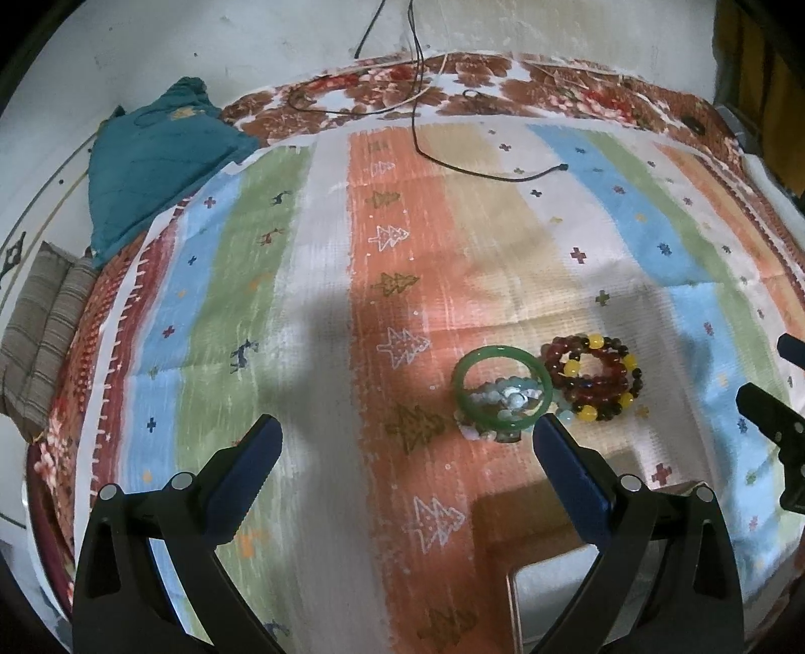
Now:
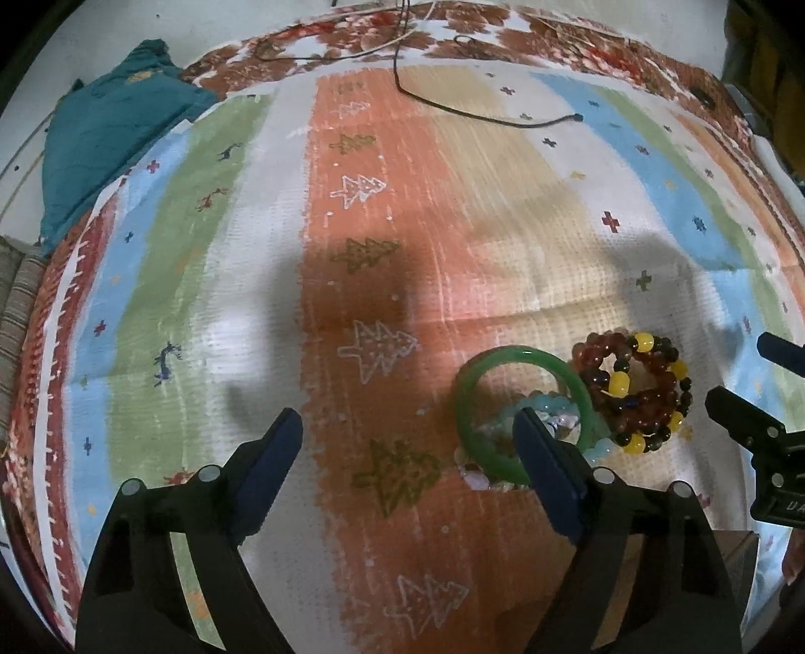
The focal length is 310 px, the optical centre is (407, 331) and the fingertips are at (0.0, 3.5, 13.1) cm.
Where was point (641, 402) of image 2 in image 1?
[595, 385]
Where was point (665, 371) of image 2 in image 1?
[617, 363]
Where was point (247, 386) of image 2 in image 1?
[309, 370]
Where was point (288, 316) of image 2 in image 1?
[342, 323]
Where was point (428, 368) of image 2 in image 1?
[437, 358]
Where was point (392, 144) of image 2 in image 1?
[413, 200]
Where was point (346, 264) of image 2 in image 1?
[382, 290]
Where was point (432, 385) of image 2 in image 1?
[439, 370]
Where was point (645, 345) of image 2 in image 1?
[596, 343]
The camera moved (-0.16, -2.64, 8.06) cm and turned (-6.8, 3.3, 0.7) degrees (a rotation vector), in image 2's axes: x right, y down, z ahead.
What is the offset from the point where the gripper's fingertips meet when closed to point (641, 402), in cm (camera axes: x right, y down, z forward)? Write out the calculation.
Same point in image 1: (595, 385)
Lens distortion: too large to triangulate
Depth ≈ 13.9 cm
Right of the camera ≈ 13.6 cm
Down from the camera ≈ 4.1 cm
From the fingertips = (right, down, depth) − fingertips = (13.6, 4.1, 13.9) − (0.0, 3.5, 13.1) = (13.6, 0.6, 0.8) cm
Would the fingertips close on that exact spot? no
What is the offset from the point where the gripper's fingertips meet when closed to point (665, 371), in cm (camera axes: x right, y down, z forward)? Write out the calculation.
Same point in image 1: (617, 363)
Lens distortion: too large to triangulate
Depth ≈ 14.4 cm
Right of the camera ≈ 16.3 cm
Down from the camera ≈ 2.5 cm
From the fingertips = (right, down, depth) − fingertips = (16.3, 2.5, 14.4) − (0.0, 3.5, 13.1) = (16.3, -1.0, 1.3) cm
Would the fingertips close on that exact spot? no
